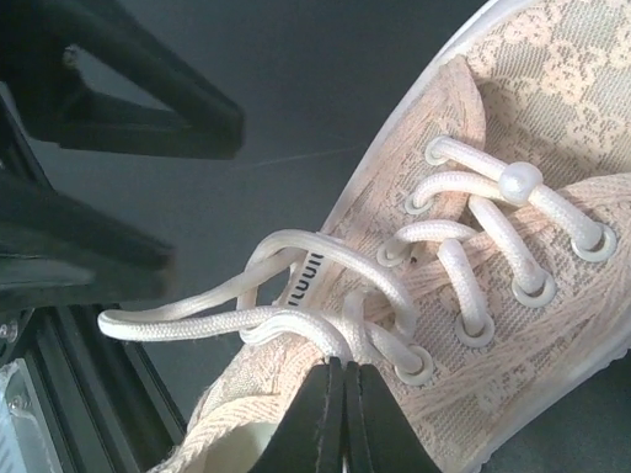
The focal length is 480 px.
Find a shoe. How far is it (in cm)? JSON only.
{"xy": [528, 219], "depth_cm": 10.9}
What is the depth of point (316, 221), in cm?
21.3
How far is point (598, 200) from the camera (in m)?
0.10
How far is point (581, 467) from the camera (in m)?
0.14
